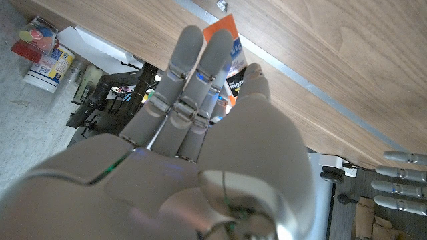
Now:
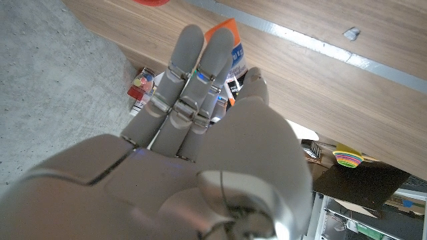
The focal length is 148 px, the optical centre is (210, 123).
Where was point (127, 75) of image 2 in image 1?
[7, 23]
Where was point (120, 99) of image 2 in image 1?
[1, 57]
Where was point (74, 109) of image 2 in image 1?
out of view
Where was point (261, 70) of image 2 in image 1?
[166, 35]
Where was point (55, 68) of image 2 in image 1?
out of view
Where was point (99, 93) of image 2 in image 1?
out of view
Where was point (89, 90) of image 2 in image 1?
out of view
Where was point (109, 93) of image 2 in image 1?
out of view
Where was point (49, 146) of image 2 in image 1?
out of view
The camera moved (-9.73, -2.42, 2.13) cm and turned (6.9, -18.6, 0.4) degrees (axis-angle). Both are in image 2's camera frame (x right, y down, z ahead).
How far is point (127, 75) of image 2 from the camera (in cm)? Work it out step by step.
Same point in image 1: (7, 23)
Lens distortion: small, but non-square pixels can throw off triangulation
Depth ≈ 77.4 cm
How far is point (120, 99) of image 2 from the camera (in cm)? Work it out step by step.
Same point in image 1: (1, 57)
Lens distortion: small, but non-square pixels can throw off triangulation
Depth ≈ 79.0 cm
